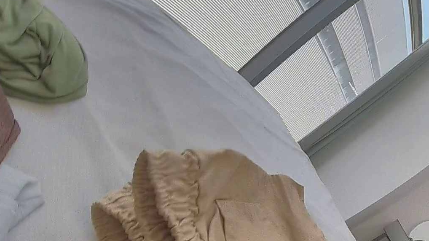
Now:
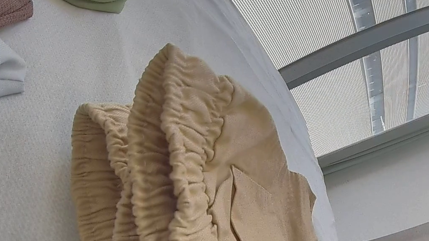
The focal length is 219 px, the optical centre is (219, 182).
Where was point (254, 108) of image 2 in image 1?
[219, 157]
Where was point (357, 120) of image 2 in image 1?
[329, 92]
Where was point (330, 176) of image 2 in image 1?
[316, 155]
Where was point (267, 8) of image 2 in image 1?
[211, 17]
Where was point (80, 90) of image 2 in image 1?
[83, 182]
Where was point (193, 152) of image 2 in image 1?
[184, 219]
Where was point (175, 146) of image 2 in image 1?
[172, 224]
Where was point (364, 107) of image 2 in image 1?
[331, 78]
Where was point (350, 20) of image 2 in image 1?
[294, 1]
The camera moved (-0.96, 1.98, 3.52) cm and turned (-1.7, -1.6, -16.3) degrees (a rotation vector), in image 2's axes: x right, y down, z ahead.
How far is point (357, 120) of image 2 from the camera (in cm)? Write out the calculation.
In image 1: (329, 92)
Lens distortion: too large to triangulate
Depth by eye: about 165.2 cm
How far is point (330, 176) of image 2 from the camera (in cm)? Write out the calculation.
In image 1: (316, 155)
Lens distortion: too large to triangulate
Depth by eye: about 204.5 cm
